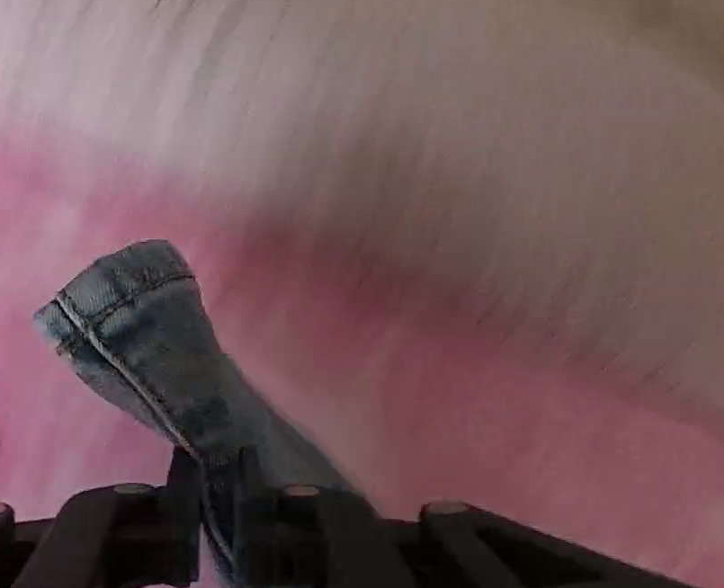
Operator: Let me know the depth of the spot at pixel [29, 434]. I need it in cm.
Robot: 24.8 cm.
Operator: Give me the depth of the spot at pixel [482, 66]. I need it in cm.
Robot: 39.8 cm.
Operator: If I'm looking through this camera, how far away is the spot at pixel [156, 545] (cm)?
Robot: 9.6 cm.
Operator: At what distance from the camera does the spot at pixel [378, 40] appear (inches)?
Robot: 14.6 in.
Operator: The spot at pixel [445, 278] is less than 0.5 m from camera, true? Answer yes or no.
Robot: Yes.
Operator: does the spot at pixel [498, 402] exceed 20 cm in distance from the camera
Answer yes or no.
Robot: Yes.
